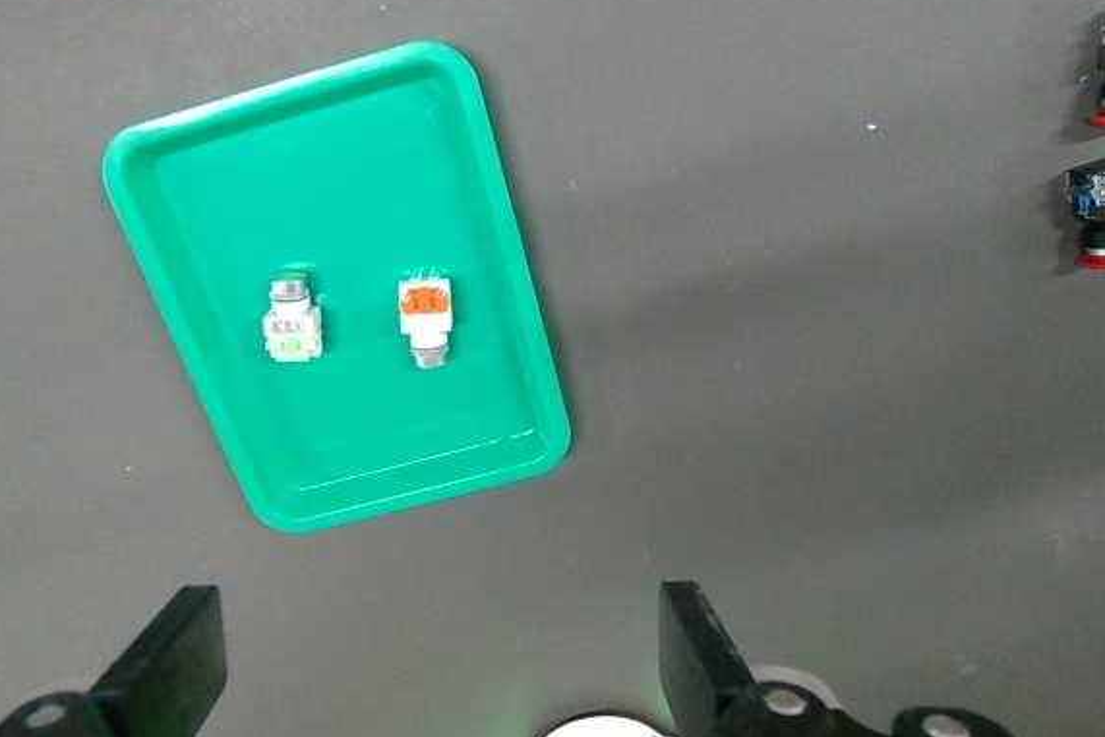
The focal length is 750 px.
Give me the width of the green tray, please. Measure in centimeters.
26.3 centimetres

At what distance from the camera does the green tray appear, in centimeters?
53.7 centimetres

